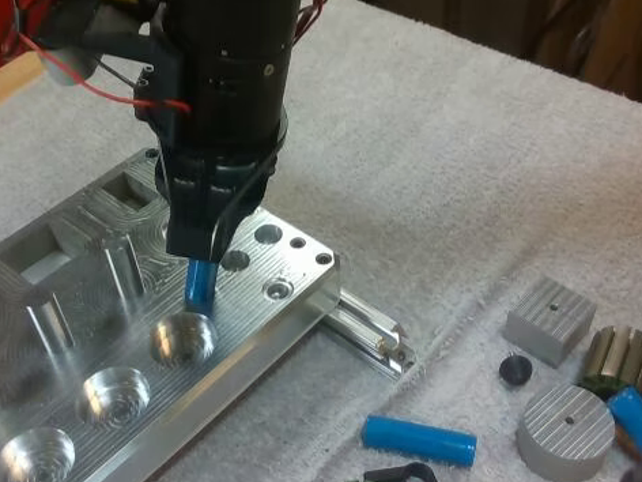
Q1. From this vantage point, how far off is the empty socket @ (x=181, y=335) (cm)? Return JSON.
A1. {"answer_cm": 46.7}

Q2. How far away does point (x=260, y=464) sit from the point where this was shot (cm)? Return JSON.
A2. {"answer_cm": 46.7}

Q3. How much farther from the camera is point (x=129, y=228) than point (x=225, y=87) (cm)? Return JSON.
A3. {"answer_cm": 16.6}

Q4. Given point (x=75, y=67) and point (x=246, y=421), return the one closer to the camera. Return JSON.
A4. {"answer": "point (x=75, y=67)"}

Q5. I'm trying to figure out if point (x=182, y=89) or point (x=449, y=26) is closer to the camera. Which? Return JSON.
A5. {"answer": "point (x=182, y=89)"}

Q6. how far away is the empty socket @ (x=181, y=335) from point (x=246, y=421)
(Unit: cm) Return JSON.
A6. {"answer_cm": 6.7}

